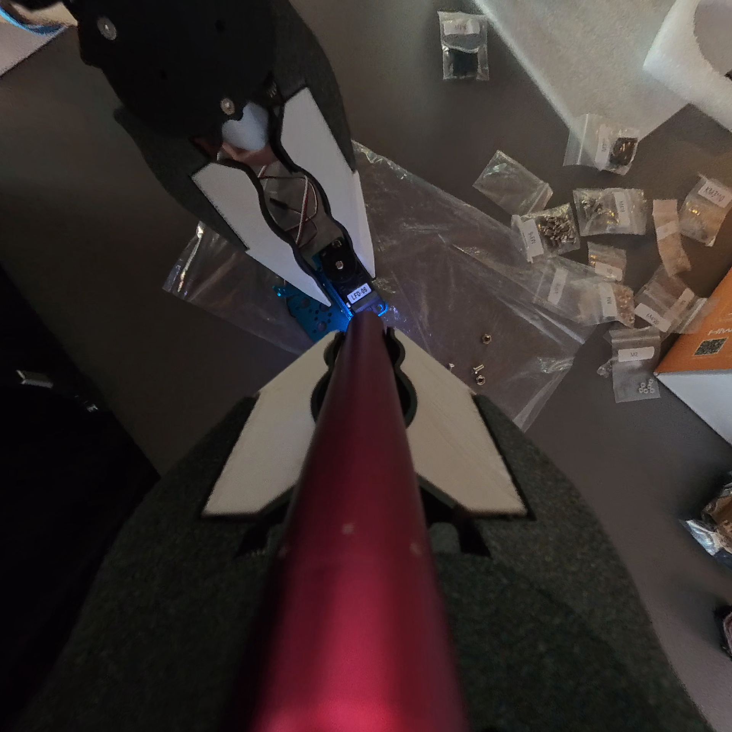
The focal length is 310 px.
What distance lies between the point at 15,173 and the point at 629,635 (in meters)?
0.392

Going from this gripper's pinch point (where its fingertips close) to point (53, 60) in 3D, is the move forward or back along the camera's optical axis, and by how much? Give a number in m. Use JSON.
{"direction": "forward", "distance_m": 0.079}

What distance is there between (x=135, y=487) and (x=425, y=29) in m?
0.422

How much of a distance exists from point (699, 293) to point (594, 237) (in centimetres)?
10.7

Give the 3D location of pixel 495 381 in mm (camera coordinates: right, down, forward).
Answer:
(105, 12, 250)

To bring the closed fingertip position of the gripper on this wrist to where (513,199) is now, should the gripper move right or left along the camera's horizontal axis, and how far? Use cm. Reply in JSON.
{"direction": "right", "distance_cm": 12.5}

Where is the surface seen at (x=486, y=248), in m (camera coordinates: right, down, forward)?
(0.099, -0.097, 0.254)

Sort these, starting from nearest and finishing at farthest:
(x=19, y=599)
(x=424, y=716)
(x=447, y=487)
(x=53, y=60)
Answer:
(x=424, y=716) → (x=447, y=487) → (x=19, y=599) → (x=53, y=60)

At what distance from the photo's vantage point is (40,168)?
227 millimetres

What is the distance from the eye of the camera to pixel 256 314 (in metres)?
0.236

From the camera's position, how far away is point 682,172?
27.3cm

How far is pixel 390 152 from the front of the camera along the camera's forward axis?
251mm

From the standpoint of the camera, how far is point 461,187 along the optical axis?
255 mm

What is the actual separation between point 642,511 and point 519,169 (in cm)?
30.5

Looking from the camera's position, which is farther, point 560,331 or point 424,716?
point 560,331

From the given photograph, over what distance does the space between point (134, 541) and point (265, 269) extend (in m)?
0.212

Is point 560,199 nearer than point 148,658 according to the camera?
No

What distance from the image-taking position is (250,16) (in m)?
0.122

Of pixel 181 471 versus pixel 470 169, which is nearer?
pixel 181 471

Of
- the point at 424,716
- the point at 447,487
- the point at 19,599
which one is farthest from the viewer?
the point at 19,599

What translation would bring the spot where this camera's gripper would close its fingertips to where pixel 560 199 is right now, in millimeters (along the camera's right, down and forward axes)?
(167, -127, 110)

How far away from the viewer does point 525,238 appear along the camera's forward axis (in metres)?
0.256

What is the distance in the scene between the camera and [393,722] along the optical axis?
0.037 metres

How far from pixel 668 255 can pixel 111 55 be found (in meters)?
0.384

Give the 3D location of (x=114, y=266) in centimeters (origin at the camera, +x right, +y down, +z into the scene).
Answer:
(-18.7, -7.4, 22.9)

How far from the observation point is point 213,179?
6.02 inches

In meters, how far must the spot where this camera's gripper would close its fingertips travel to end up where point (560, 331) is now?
0.191
